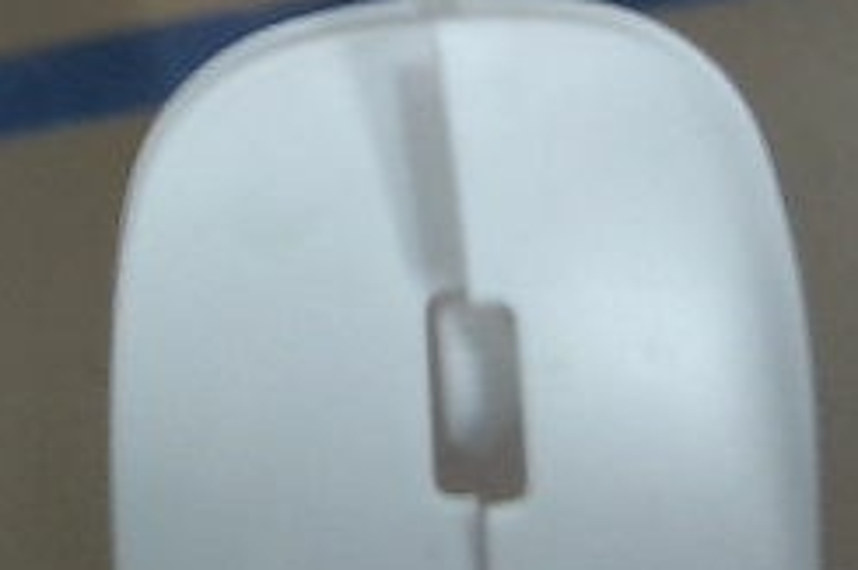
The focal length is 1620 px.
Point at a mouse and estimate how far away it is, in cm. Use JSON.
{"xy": [467, 564], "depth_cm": 12.8}
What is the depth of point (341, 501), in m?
0.127
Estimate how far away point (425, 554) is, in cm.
12.8
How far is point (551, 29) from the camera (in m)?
0.131
